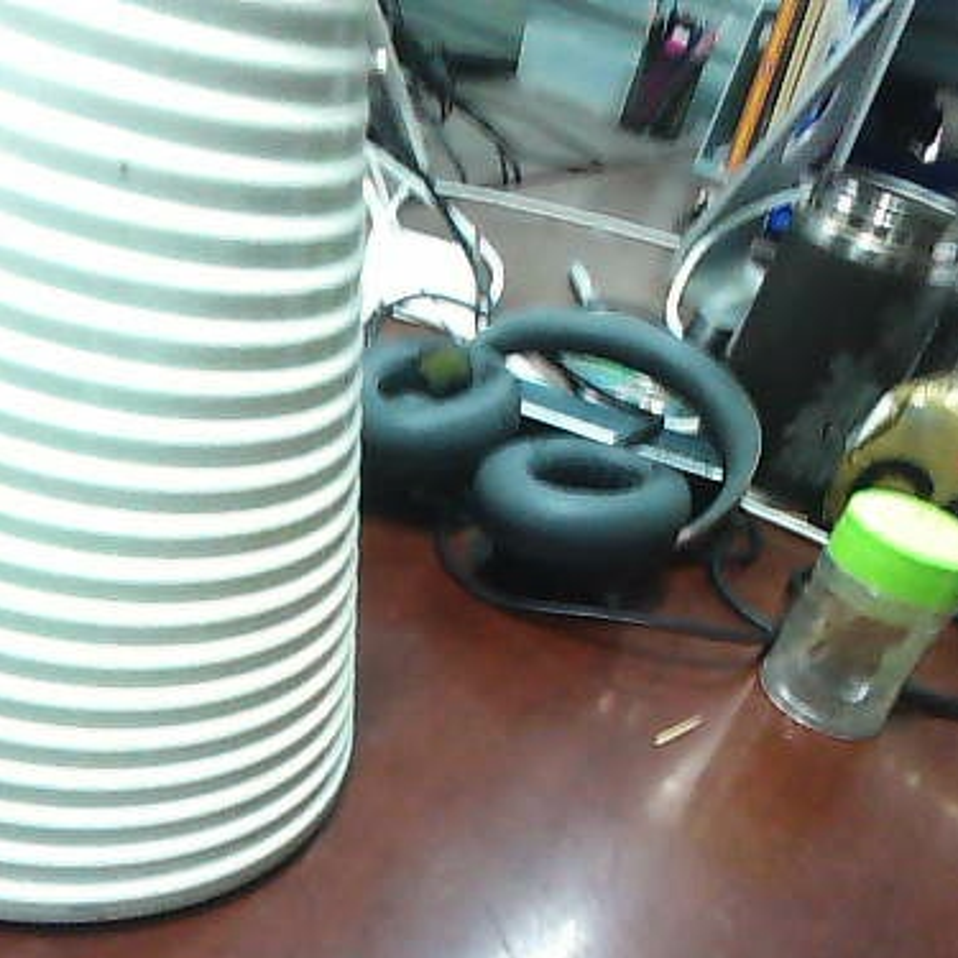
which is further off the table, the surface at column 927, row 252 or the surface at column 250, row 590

The surface at column 927, row 252 is higher.

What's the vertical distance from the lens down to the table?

It's 228 mm up.

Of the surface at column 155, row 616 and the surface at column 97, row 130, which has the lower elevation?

It's the surface at column 155, row 616.

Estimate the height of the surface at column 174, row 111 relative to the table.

It's 176 mm up.

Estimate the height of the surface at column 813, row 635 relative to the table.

Its height is 31 mm.

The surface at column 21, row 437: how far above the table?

It's 113 mm up.

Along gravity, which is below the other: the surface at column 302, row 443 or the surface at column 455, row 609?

It's the surface at column 455, row 609.

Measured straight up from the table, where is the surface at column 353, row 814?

It's 0 mm up.

